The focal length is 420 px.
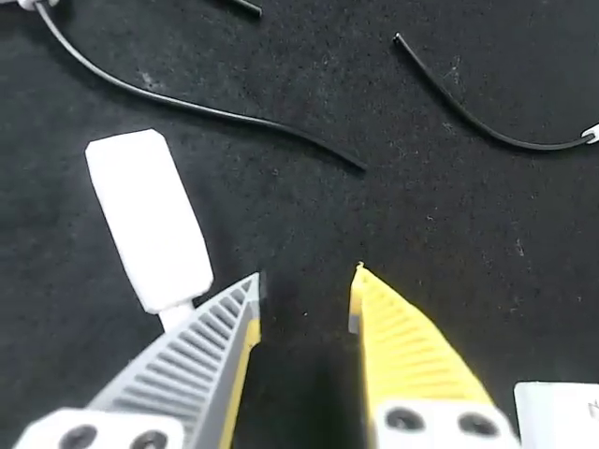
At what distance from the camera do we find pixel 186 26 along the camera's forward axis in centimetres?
16.7

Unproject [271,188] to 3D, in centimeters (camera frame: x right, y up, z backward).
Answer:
(-0.7, 1.2, -16.0)

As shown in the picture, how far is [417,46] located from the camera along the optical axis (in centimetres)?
20.5

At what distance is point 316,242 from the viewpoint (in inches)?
6.29

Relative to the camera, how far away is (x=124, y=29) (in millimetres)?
158

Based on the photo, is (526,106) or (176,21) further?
(526,106)

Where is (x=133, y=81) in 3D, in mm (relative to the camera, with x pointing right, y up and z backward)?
(-56, 50, -154)

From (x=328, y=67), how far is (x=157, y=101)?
75 millimetres

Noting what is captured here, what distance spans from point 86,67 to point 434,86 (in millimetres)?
148

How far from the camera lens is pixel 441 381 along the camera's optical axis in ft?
0.289

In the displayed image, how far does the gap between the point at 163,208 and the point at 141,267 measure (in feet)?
0.056

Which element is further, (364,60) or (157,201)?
(364,60)

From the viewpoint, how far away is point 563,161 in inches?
8.55

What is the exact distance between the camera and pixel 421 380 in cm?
8.8

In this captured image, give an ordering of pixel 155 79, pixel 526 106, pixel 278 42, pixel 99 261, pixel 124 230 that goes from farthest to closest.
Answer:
1. pixel 526 106
2. pixel 278 42
3. pixel 155 79
4. pixel 99 261
5. pixel 124 230

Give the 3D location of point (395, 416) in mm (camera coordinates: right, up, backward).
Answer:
(19, -36, -77)

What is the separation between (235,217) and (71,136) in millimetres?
60

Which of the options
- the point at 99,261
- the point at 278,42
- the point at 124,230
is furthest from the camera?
the point at 278,42

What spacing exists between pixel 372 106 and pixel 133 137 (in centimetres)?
10.7

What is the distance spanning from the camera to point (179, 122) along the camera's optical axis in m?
0.155

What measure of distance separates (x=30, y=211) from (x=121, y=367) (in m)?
0.055

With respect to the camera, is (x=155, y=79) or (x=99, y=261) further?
(x=155, y=79)

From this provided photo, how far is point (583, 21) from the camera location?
259 millimetres
